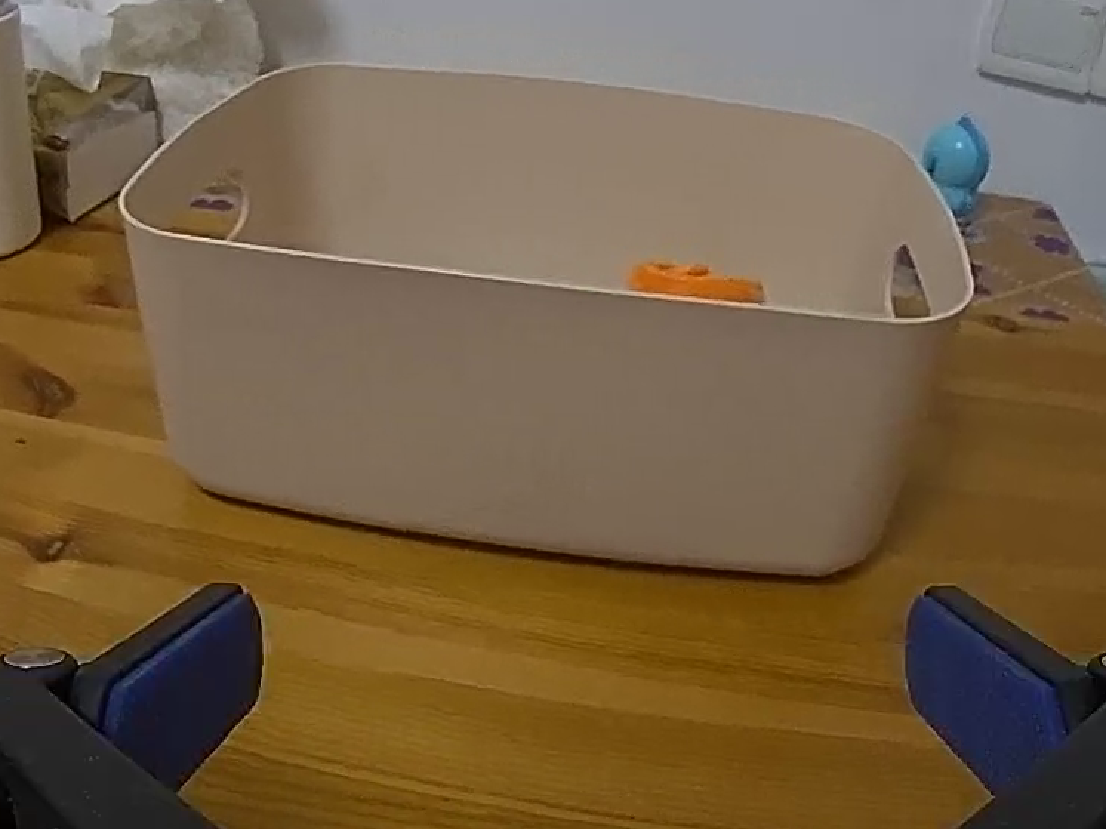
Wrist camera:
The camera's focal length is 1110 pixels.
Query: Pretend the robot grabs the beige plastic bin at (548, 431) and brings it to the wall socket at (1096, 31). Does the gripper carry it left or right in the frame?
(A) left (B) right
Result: B
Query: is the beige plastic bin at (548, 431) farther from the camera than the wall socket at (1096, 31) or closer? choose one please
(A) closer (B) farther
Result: A
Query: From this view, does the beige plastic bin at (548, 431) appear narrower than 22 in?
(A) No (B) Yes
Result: B
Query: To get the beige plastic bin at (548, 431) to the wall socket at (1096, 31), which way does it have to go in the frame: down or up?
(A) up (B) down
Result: A
